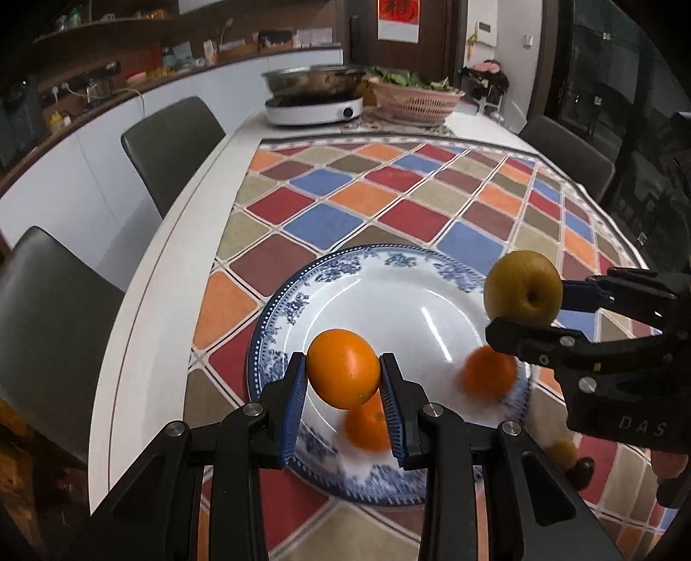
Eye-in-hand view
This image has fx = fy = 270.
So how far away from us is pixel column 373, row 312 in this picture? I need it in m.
0.217 metres
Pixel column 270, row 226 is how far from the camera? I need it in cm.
29.7 centimetres
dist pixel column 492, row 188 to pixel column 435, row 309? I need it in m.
0.284 metres
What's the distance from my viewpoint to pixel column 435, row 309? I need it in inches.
8.5 inches
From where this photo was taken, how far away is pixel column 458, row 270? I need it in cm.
23.1 centimetres
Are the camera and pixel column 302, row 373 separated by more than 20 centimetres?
no
